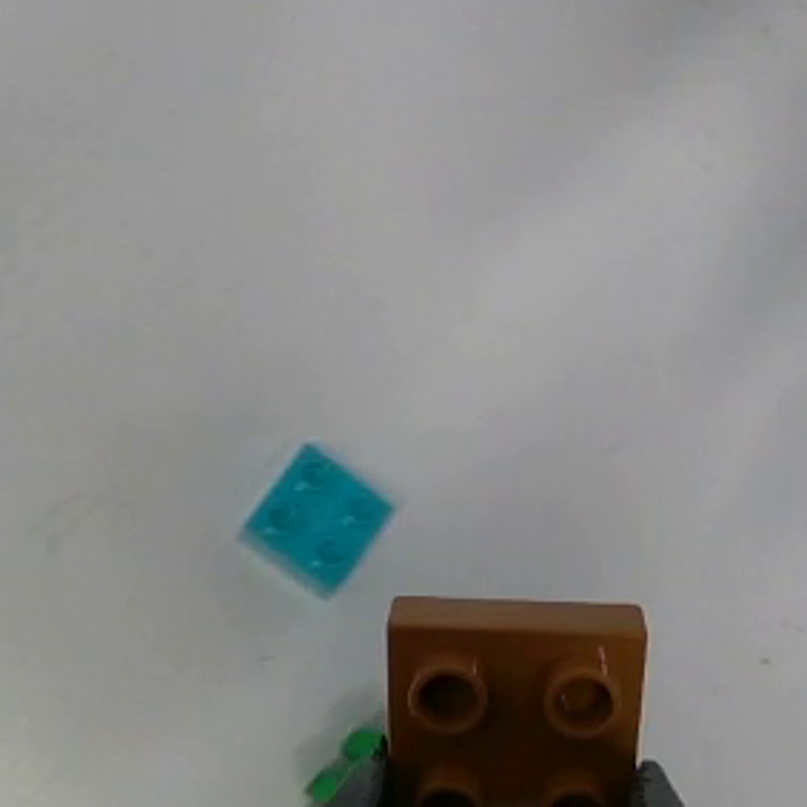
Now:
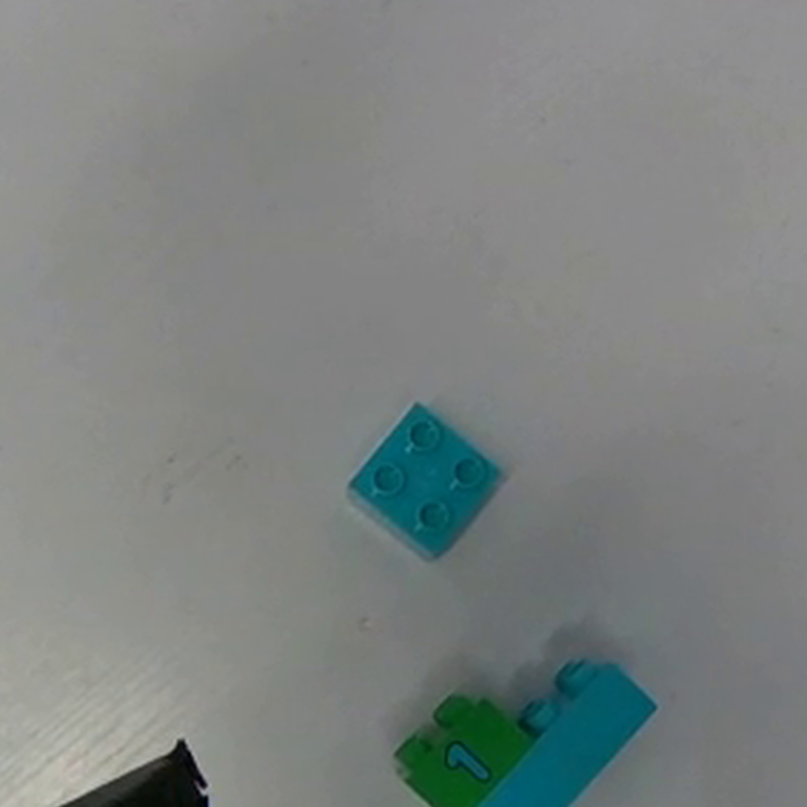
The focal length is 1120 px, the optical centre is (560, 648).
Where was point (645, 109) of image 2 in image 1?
[506, 153]
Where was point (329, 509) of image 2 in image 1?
[223, 550]
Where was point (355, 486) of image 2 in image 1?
[249, 526]
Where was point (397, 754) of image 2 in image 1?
[308, 790]
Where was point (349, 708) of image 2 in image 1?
[254, 749]
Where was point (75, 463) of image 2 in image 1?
out of view
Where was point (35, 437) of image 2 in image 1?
out of view
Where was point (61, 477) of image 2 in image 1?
out of view
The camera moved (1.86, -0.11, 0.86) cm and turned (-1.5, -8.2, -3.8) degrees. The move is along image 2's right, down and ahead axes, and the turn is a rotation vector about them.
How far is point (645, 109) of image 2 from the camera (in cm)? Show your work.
In image 1: (506, 153)
Lens distortion: small
Corrected for the turn = (506, 153) rotated by (1.5, 8.2, 3.8) degrees = (701, 117)
Shift in x = 701 - 645 = 56 px
Pixels from centre = 701 - 560 = 141 px
Depth = (focal length × move right - pixels from centre × move ahead) / shift = (1120 × 1.86 - 141 × 0.86) / 56 = (2083.2 - 121.26) / 56 = 1961.94 / 56 = 35.0 cm
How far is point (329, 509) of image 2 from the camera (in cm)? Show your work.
In image 1: (223, 550)
Lens distortion: small
Corrected for the turn = (223, 550) rotated by (1.5, 8.2, 3.8) degrees = (399, 508)
Shift in x = 399 - 329 = 70 px
Pixels from centre = 399 - 560 = -161 px
Depth = (focal length × move right - pixels from centre × move ahead) / shift = (1120 × 1.86 - (-161) × 0.86) / 70 = (2083.2 - (-138.46)) / 70 = 2221.66 / 70 = 31.7 cm
